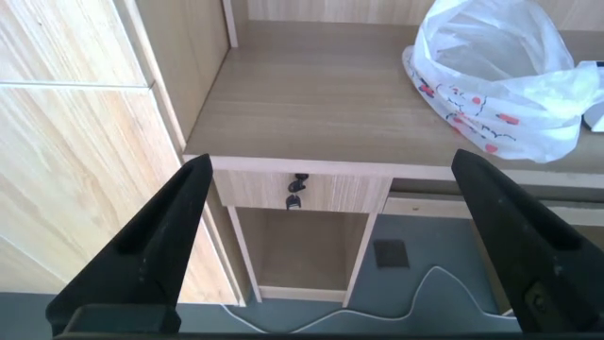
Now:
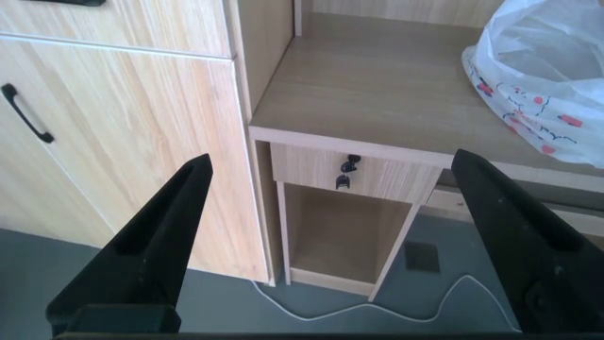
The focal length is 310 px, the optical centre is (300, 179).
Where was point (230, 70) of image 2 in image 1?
[149, 99]
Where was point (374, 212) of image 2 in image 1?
[338, 216]
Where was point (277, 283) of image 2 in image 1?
[248, 303]
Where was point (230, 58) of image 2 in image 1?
[147, 86]
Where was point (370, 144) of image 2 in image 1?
[316, 162]
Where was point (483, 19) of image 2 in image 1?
[420, 16]
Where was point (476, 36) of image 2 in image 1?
[413, 35]
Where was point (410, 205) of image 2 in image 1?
[367, 214]
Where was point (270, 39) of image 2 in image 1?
[198, 56]
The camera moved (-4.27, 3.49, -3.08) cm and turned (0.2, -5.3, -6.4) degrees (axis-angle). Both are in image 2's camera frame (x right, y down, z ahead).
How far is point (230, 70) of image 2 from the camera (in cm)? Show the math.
Match in image 1: (149, 99)
Lens distortion: small
With the camera's turn undone = (149, 99) rotated by (-0.2, 5.3, 6.4) degrees = (192, 89)
Disparity in x = 192 - 230 = -38 px
Pixels from centre = 192 - 300 = -108 px
Depth = (focal length × move right - pixels from centre × move ahead) / disparity = (310 × (-4.27) - (-108) × (-3.08)) / (-38) = (-1323.7 - 332.64) / (-38) = -1656.34 / (-38) = 43.6 cm
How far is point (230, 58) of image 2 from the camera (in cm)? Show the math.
Match in image 1: (147, 86)
Lens distortion: small
With the camera's turn undone = (147, 86) rotated by (-0.2, 5.3, 6.4) degrees = (192, 76)
Disparity in x = 192 - 230 = -38 px
Pixels from centre = 192 - 300 = -108 px
Depth = (focal length × move right - pixels from centre × move ahead) / disparity = (310 × (-4.27) - (-108) × (-3.08)) / (-38) = (-1323.7 - 332.64) / (-38) = -1656.34 / (-38) = 43.6 cm
